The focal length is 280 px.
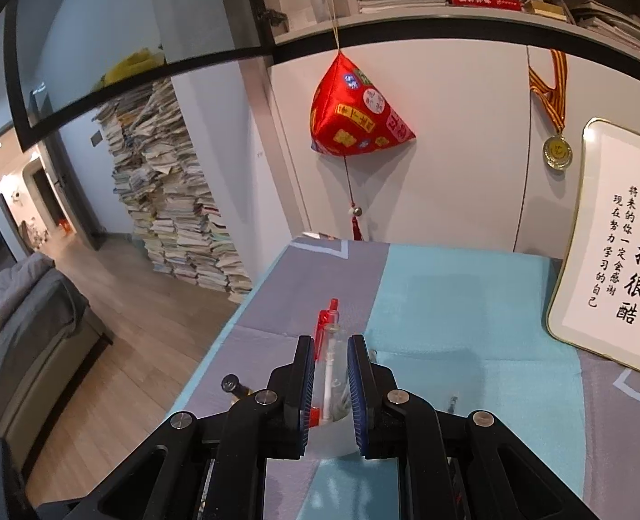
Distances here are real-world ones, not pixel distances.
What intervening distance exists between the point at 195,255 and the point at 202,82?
2.745 ft

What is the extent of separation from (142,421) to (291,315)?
3.104ft

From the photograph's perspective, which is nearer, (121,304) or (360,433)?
(360,433)

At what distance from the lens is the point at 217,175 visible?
0.686 metres

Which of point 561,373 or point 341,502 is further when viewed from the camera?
point 561,373

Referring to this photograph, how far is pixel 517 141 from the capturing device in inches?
15.44

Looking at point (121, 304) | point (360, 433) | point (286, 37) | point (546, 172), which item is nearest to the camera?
point (360, 433)

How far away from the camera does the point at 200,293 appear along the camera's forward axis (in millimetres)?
1300

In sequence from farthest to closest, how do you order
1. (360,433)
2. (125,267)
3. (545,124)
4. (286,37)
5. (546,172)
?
1. (125,267)
2. (286,37)
3. (546,172)
4. (545,124)
5. (360,433)

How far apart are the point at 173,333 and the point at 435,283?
3.852 ft

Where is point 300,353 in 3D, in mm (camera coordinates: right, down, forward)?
(-8, 37, 106)

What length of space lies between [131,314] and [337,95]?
1.535m

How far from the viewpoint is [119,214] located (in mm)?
2090

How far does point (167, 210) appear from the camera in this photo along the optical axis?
1.086m

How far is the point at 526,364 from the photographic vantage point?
0.699ft

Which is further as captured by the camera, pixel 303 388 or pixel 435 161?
pixel 435 161

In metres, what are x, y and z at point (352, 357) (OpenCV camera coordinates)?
(0.012, 0.037, 0.103)

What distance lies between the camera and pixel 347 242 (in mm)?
445

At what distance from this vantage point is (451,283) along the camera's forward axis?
1.070 feet

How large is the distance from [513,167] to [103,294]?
7.605ft

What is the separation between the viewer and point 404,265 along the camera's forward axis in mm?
373

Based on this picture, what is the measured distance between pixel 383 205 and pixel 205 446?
61.3cm

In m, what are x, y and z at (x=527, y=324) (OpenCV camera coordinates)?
(0.234, 0.071, 0.246)
